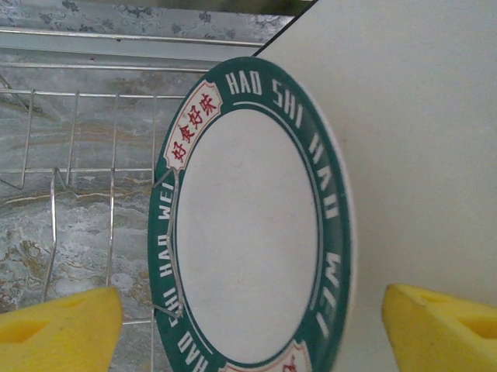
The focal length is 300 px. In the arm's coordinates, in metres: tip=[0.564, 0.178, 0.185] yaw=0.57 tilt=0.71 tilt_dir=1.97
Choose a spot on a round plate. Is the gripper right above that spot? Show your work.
Round plate: pixel (251, 226)
Going straight down, the gripper lands at: (235, 288)
Offset right in the image ≈ 0.007 m
Offset up in the image ≈ 0.030 m
Image right, in the arm's axes = (cos(yaw), sin(yaw)) = (cos(0.57), sin(0.57)) = (0.842, 0.540)
Image up, in the arm's axes = (-sin(yaw), cos(yaw)) = (-0.540, 0.842)
Move = offset right × image right + offset up × image up = 0.007 × (0.842, 0.540) + 0.030 × (-0.540, 0.842) = (-0.010, 0.029) m
Target = tip + move = (0.564, 0.178) + (-0.010, 0.029) = (0.554, 0.207) m
Distance to move = √((-0.010)² + 0.029²) = 0.031 m
Lined up (within 0.02 m)? 0.031 ≥ 0.02, so no
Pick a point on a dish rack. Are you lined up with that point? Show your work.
Dish rack: pixel (45, 167)
Going straight down, the gripper lands at: (235, 288)
Offset right in the image ≈ -0.146 m
Offset up in the image ≈ 0.091 m
Image right, in the arm's axes = (cos(yaw), sin(yaw)) = (cos(0.57), sin(0.57)) = (0.842, 0.540)
Image up, in the arm's axes = (-sin(yaw), cos(yaw)) = (-0.540, 0.842)
Move = offset right × image right + offset up × image up = -0.146 × (0.842, 0.540) + 0.091 × (-0.540, 0.842) = (-0.172, -0.002) m
Target = tip + move = (0.564, 0.178) + (-0.172, -0.002) = (0.392, 0.176) m
Distance to move = √((-0.172)² + (-0.002)²) = 0.172 m
Lined up (within 0.02 m)? 0.172 ≥ 0.02, so no
